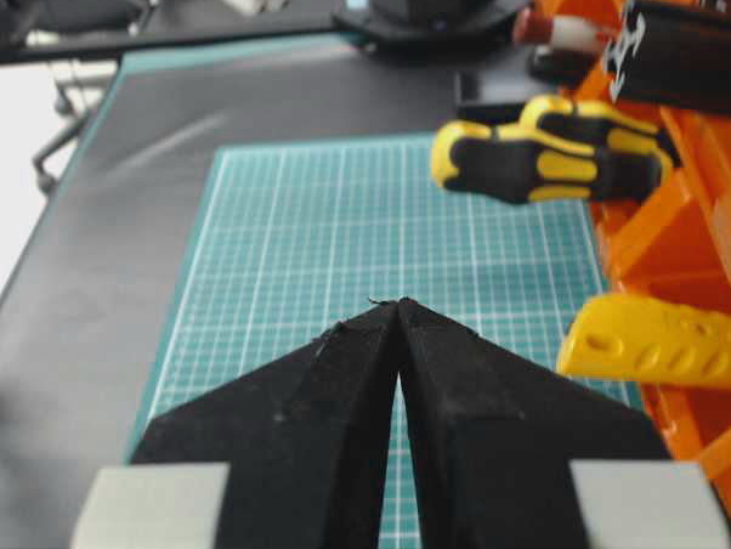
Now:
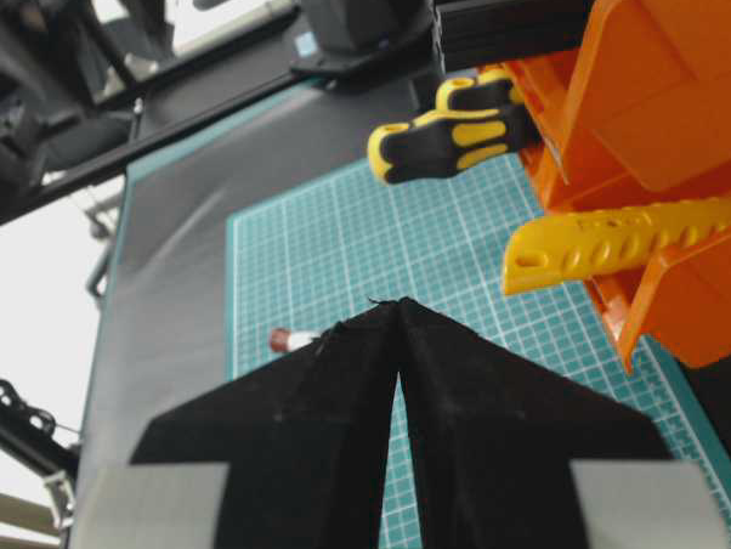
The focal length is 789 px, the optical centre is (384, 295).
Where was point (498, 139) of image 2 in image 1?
[585, 182]
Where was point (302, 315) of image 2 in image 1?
[271, 282]
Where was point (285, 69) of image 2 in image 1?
[326, 14]
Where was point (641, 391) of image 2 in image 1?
hidden
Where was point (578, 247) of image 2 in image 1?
[659, 345]
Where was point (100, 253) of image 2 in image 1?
[58, 129]
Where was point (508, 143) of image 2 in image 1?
[591, 190]
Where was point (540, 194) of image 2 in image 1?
[613, 263]
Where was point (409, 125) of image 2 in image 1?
[491, 133]
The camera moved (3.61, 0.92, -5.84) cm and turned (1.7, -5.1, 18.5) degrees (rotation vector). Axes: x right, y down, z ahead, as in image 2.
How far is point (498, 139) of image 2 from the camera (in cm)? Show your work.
Match in image 1: (585, 182)
Lens distortion: small
Without the rotation = (585, 182) rotated by (-1.7, 5.1, -18.5) degrees = (615, 133)
Disparity in x = 615 - 498 = 117 px
Pixels from centre = 615 - 384 = 231 px
Depth = (focal length * move right - pixels from centre * move ahead) / disparity = (789 * 3.61 - 231 * (-5.84)) / 117 = (2848.29 - (-1349.04)) / 117 = 4197.33 / 117 = 35.9 cm
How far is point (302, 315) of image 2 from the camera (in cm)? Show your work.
Match in image 1: (271, 282)
Lens distortion: small
Without the rotation = (271, 282) rotated by (-1.7, 5.1, -18.5) degrees = (346, 330)
Disparity in x = 346 - 302 = 44 px
Pixels from centre = 346 - 384 = -38 px
Depth = (focal length * move right - pixels from centre * move ahead) / disparity = (789 * 3.61 - (-38) * (-5.84)) / 44 = (2848.29 - 221.92) / 44 = 2626.37 / 44 = 59.7 cm
